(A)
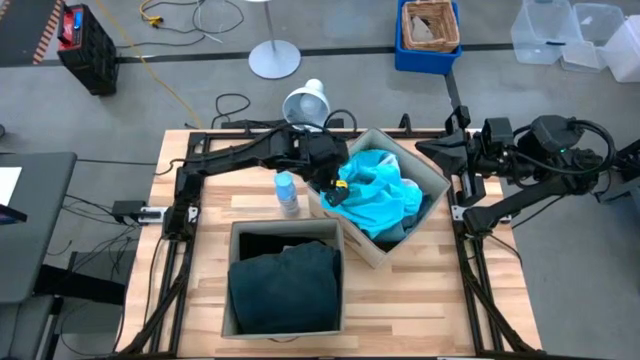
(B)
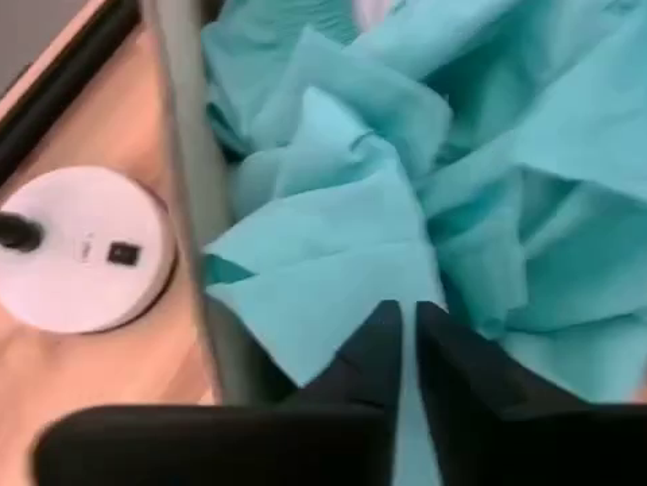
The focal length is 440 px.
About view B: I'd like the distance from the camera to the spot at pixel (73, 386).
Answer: Somewhere near 0.357 meters.
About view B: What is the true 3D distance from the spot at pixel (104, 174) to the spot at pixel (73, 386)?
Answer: Around 0.167 meters.
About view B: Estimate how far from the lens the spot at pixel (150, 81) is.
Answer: I'd estimate 0.403 meters.
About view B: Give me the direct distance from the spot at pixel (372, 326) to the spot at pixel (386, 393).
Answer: I'd say 0.024 meters.
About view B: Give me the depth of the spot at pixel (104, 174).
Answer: I'd say 0.361 meters.
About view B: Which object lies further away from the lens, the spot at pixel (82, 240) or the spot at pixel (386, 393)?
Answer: The spot at pixel (82, 240) sits farther back.
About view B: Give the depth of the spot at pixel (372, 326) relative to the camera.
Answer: I'd say 0.086 meters.
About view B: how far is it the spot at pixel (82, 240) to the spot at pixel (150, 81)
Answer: About 0.154 meters apart.
